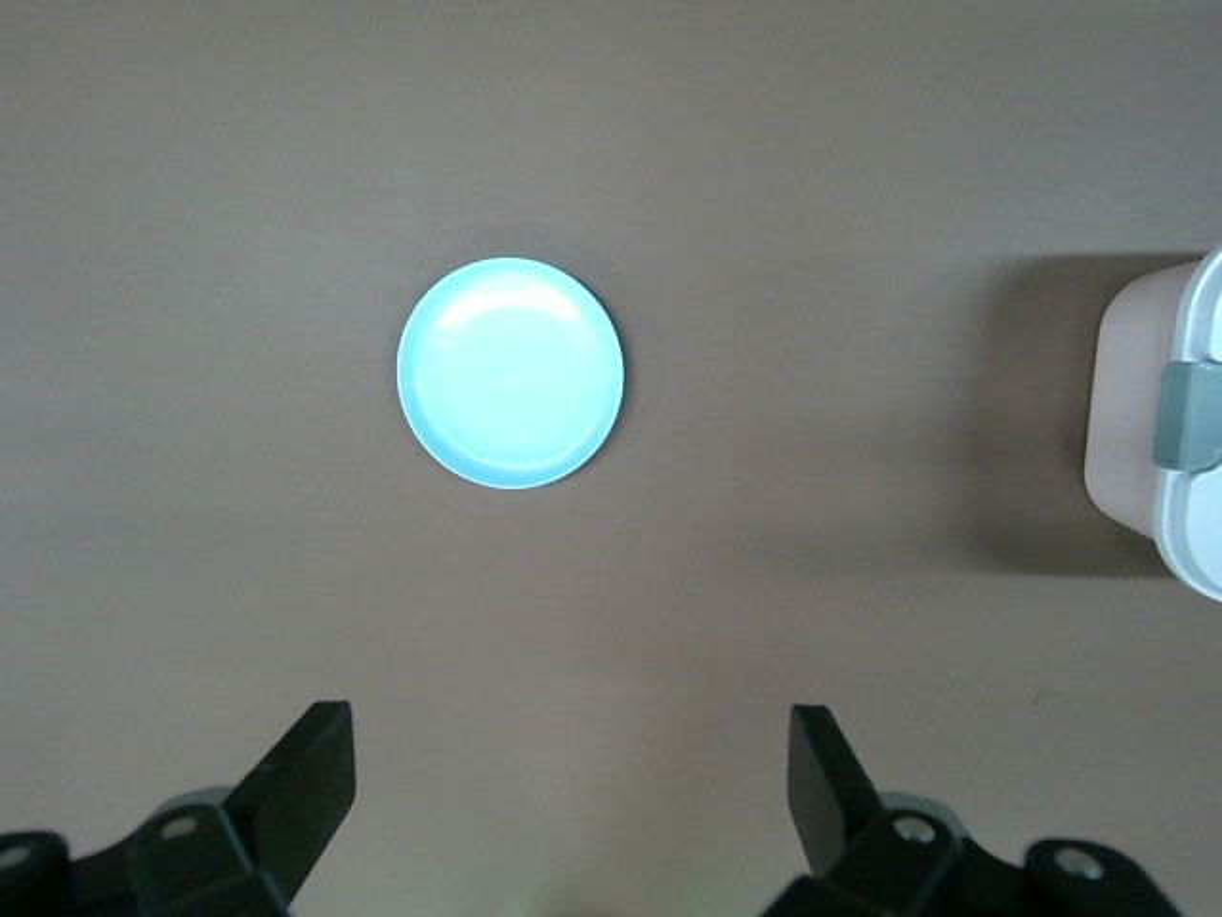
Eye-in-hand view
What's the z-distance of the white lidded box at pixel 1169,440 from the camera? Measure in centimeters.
44.2 centimeters.
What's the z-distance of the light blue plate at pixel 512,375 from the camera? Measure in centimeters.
60.8 centimeters.
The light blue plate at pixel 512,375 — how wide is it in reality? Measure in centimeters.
18.5 centimeters.
